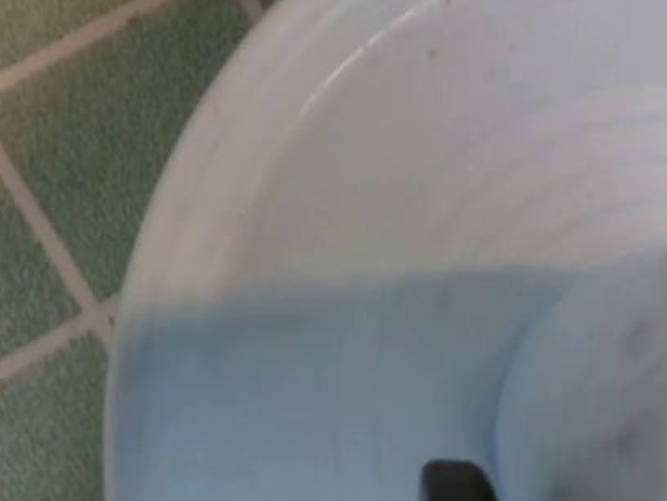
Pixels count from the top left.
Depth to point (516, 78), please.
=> ~0.170 m.
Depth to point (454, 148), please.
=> ~0.168 m.
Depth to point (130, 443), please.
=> ~0.153 m.
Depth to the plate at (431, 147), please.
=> ~0.167 m.
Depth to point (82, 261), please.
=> ~0.164 m.
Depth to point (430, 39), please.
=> ~0.167 m.
